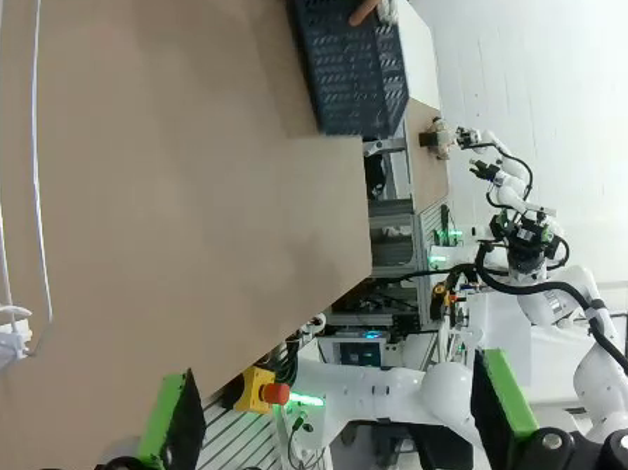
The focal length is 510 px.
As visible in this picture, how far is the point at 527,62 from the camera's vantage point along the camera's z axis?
371.7 centimetres

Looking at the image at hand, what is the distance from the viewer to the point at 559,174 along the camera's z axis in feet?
12.190

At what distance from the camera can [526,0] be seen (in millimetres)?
3655

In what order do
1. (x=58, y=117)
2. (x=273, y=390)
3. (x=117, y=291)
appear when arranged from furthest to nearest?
1. (x=273, y=390)
2. (x=117, y=291)
3. (x=58, y=117)

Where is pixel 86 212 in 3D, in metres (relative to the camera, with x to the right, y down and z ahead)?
(-0.199, -0.018, 0.417)

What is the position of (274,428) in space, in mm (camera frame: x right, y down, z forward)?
(-79, 391, 979)

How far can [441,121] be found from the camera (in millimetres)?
2851

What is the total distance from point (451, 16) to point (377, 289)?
253.5cm

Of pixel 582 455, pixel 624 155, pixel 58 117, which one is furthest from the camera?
pixel 624 155

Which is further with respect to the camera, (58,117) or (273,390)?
(273,390)

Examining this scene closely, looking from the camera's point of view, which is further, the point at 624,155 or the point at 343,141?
the point at 624,155

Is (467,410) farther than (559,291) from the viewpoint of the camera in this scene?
No

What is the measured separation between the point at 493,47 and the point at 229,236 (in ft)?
12.692

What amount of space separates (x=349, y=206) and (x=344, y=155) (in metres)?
0.108

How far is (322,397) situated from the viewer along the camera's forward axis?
3.227ft

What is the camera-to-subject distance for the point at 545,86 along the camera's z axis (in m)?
3.677

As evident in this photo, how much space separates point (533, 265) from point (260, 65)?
68.8 cm

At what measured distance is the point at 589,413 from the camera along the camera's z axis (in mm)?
860

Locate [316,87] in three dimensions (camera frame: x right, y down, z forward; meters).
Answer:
(0.005, -0.259, 0.873)

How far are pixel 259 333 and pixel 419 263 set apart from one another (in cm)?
192.9

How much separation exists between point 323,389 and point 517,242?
50.0 cm

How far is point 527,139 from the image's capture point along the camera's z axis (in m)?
3.789

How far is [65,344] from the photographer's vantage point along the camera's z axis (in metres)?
0.385
